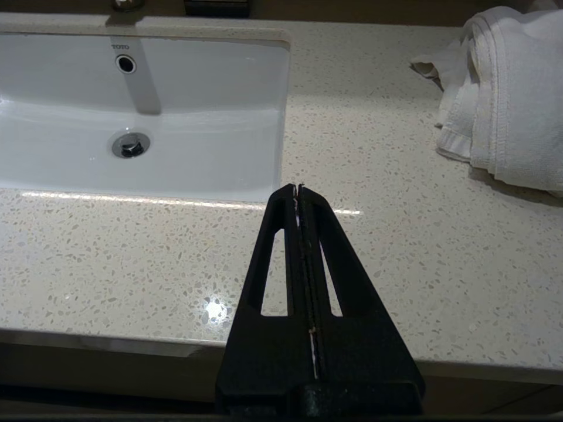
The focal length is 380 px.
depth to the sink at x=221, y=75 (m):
0.548
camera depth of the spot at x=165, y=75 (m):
0.555
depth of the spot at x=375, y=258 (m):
0.271
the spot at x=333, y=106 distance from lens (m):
0.387
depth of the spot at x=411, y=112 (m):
0.377
